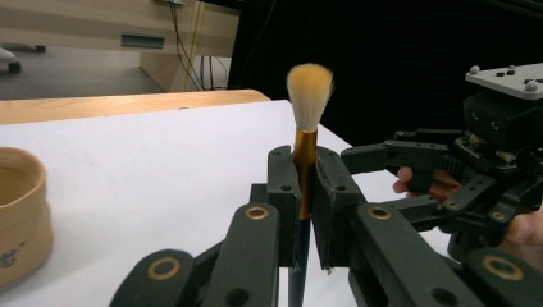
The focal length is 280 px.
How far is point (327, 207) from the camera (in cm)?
8.0
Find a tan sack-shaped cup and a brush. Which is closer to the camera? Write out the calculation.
Tan sack-shaped cup: at (24, 214), depth ≈ 17.5 cm
Brush: at (310, 83), depth ≈ 8.5 cm
Depths: 8.5 < 17.5
Closer: brush
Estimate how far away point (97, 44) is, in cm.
126.2
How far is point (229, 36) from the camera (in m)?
1.710
